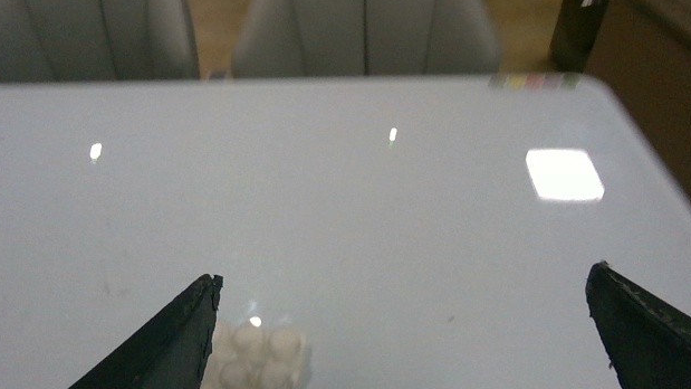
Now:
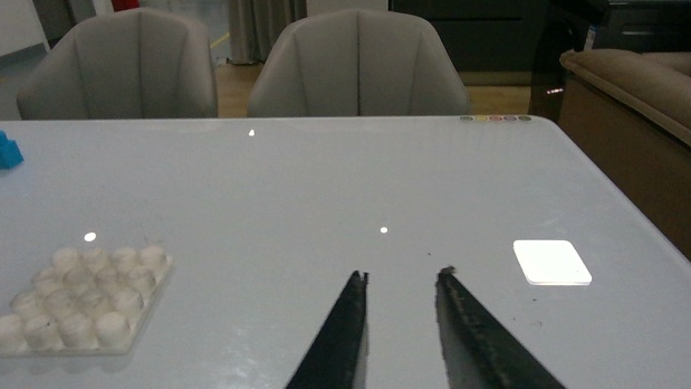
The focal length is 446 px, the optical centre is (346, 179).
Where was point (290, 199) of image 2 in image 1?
[281, 217]
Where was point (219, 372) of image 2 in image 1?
out of view
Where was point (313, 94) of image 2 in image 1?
[310, 41]
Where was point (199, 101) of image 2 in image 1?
[173, 53]
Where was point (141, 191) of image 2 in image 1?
[104, 202]
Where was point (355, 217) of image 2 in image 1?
[358, 248]
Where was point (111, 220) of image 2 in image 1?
[68, 250]
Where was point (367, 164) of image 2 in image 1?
[374, 158]
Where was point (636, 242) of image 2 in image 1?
out of view
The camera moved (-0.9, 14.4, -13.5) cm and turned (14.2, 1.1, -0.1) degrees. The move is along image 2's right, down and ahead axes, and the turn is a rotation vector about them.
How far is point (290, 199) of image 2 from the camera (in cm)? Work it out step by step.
Same point in image 1: (281, 217)
Lens distortion: small
Without the rotation = (281, 217) rotated by (-14.2, -1.1, 0.1) degrees = (268, 333)
Shift in y = 333 - 199 = 134 px
Pixels from centre = 333 - 179 = 154 px
Depth = (focal length · move down - pixels from centre · move ahead) / shift = (446 · 14.4 - 154 · (-13.5)) / 134 = (6422.4 - (-2079)) / 134 = 8501.4 / 134 = 63.4 cm
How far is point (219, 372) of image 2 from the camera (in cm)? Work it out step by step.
Same point in image 1: out of view, so can't triangulate
Estimated depth ≈ 38.5 cm
